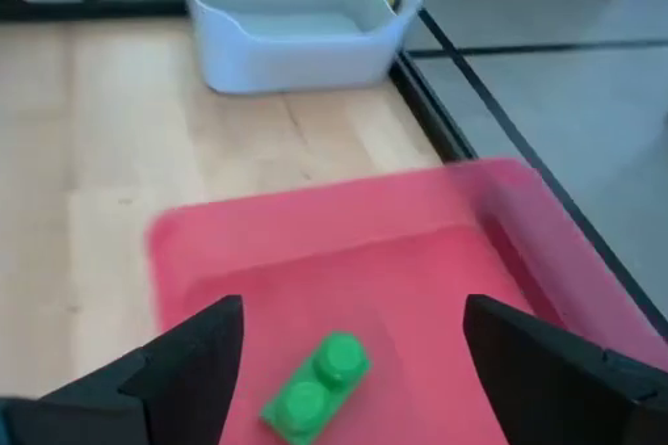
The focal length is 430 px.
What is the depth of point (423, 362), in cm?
26.0
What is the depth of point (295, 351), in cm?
25.2
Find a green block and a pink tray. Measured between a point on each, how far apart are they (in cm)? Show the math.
Green block: at (315, 393), depth ≈ 20.5 cm
Pink tray: at (361, 256), depth ≈ 29.2 cm
Gap across the image ≈ 7.0 cm
Depth gap = 29.2 − 20.5 = 8.7 cm
Distance = √(gap across the image² + depth gap²) = √(7.0² + 8.7²) = 11.2 cm
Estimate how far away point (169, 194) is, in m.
0.296
